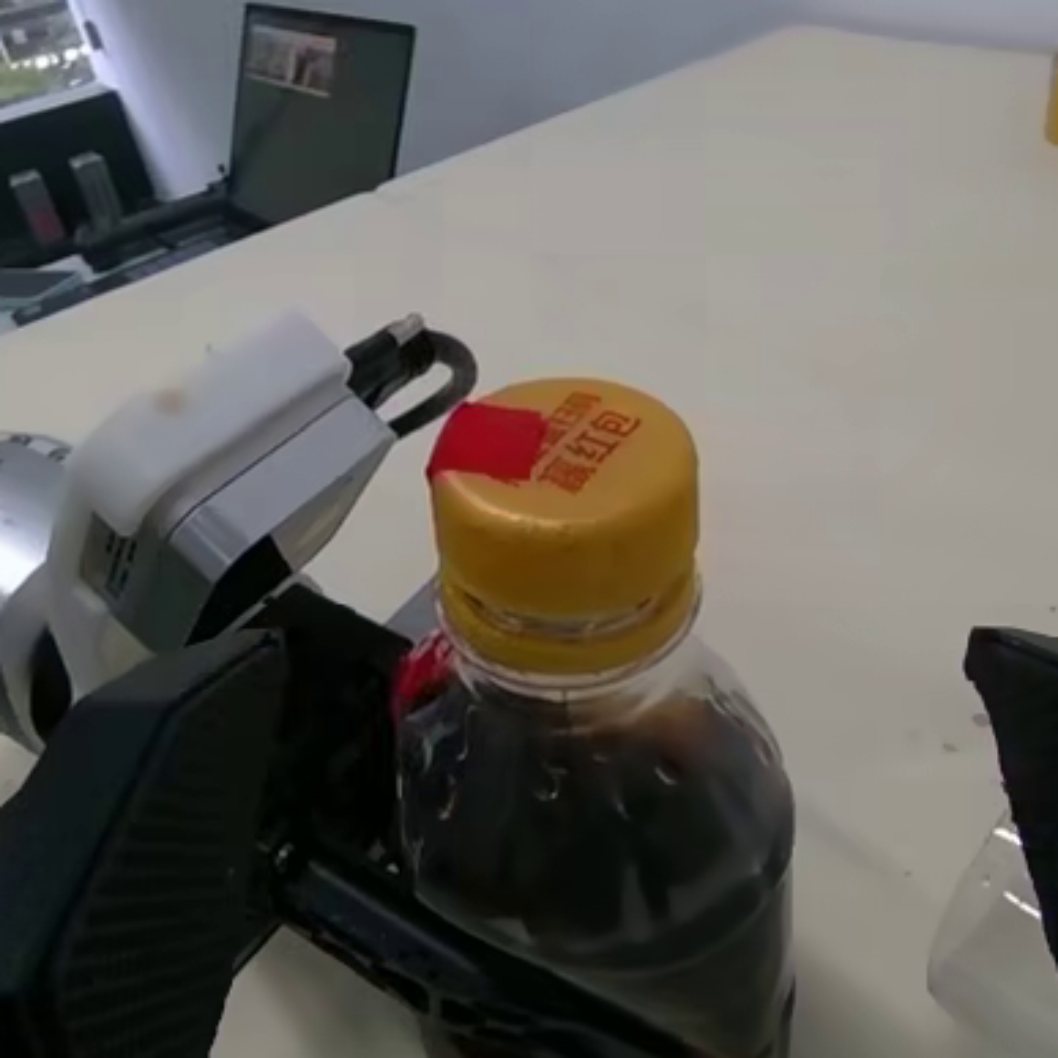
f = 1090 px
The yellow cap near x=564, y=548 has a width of 0.028 m.
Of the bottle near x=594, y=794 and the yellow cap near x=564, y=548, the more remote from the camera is the bottle.
